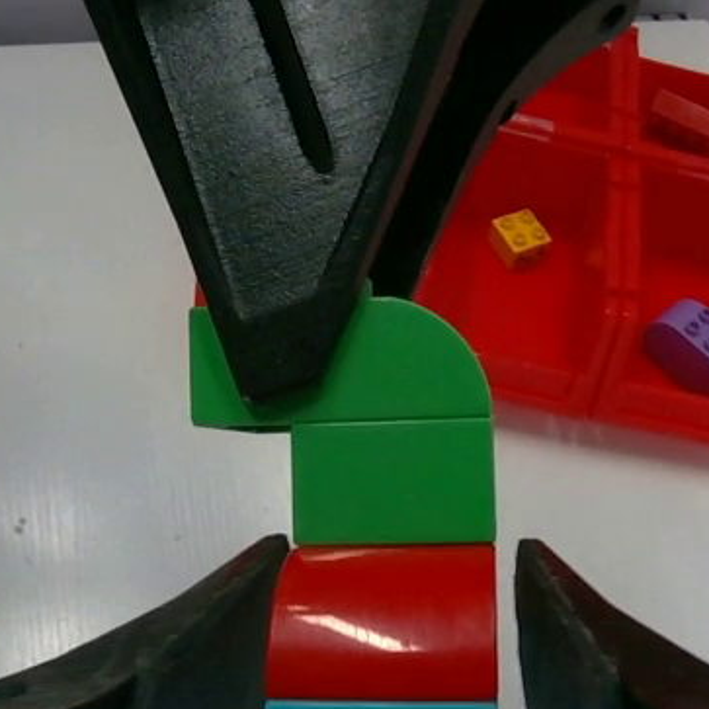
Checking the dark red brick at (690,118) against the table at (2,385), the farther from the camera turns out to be the dark red brick.
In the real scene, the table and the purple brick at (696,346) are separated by 422 millimetres, point to point.
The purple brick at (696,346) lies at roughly 485 millimetres from the camera.
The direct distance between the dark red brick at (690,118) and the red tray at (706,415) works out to 272 millimetres.
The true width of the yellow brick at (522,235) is 35 millimetres.
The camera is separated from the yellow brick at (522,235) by 528 millimetres.
